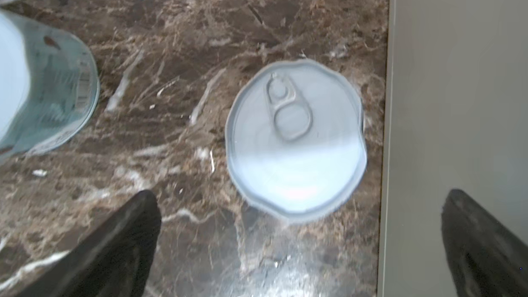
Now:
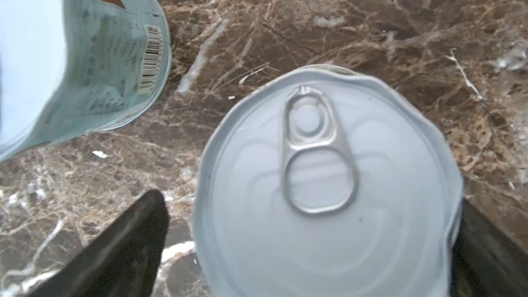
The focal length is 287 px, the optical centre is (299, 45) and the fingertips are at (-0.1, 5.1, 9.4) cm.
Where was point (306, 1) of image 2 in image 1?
[202, 30]
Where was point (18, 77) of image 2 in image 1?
out of view
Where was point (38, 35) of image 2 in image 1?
[5, 71]
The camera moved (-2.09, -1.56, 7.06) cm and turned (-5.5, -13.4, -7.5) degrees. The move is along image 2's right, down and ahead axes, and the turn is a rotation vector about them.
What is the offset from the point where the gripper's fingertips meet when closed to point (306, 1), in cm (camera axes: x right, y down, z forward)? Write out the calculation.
Match in image 1: (202, 30)
Lens distortion: small
Without the rotation = (202, 30) rotated by (5.5, 13.4, 7.5) degrees = (276, -4)
Disparity in x = 276 - 306 = -30 px
Pixels from centre = 276 - 299 = -23 px
Depth = (focal length · move right - pixels from centre · move ahead) / disparity = (287 · (-2.09) - (-23) · 7.06) / (-30) = (-599.83 - (-162.38)) / (-30) = -437.45 / (-30) = 14.6 cm
Right of the camera = (x - centre x) · depth / focal length = (306 - 299) · 14.6 / 287 = 0.4 cm
Down from the camera = (y - centre y) · depth / focal length = (1 - 45) · 14.6 / 287 = -2.2 cm
Offset = (right, down, depth) - fingertips = (0.4, -2.2, 14.6) - (-0.1, 5.1, 9.4) = (0.5, -7.3, 5.2) cm
Between the fingers? no
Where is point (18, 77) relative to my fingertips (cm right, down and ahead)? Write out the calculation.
Match in image 1: out of view, so can't triangulate
Depth by eye ≈ 8.5 cm
Right of the camera = (x - centre x) · depth / focal length = (18 - 299) · 8.5 / 287 = -8.3 cm
Down from the camera = (y - centre y) · depth / focal length = (77 - 45) · 8.5 / 287 = 0.9 cm
Offset = (right, down, depth) - fingertips = (-8.3, 0.9, 8.5) - (-0.1, 5.1, 9.4) = (-8.2, -4.2, -0.9) cm
Between the fingers? no
